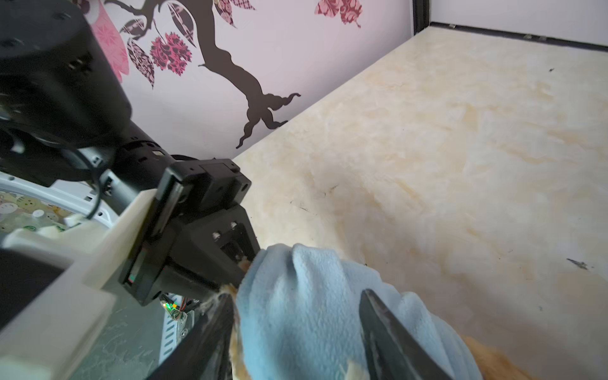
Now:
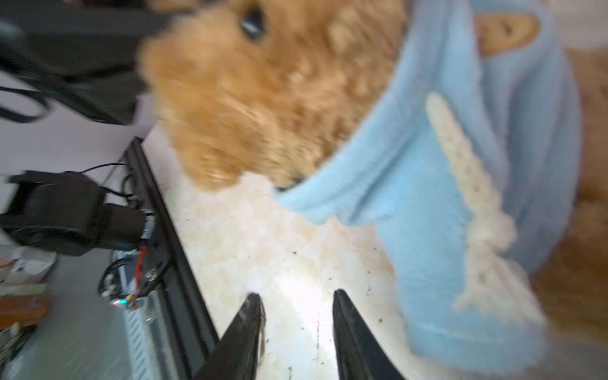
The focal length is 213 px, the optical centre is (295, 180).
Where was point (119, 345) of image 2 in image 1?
[154, 340]
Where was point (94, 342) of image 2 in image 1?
[135, 323]
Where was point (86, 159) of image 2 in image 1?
hidden
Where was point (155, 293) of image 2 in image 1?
[193, 312]
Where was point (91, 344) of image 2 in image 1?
[132, 322]
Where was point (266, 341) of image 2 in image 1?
out of view
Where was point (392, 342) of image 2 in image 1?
out of view
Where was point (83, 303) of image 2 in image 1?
hidden
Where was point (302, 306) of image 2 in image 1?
out of view
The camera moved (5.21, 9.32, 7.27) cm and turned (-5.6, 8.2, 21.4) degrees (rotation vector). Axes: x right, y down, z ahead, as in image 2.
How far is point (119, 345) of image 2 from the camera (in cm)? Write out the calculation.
Match in image 1: (154, 340)
Lens distortion: small, but non-square pixels can throw off triangulation
Depth by eye ≈ 29.6 cm
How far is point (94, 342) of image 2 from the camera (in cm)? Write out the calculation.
Match in image 1: (135, 323)
Lens distortion: small, but non-square pixels can throw off triangulation
Depth by eye ≈ 33.0 cm
